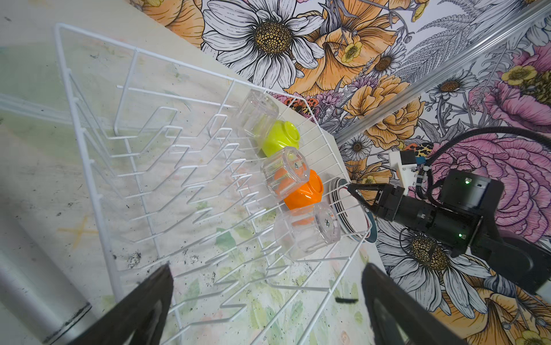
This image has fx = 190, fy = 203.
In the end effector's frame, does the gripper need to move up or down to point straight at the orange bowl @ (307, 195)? Down
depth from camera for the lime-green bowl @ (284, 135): 0.434 m
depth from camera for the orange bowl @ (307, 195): 0.391 m
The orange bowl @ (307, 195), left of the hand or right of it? Right
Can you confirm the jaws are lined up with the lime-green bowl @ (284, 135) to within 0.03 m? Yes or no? No
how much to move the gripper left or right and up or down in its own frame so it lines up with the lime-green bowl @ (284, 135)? 0.040 m right and 0.050 m down
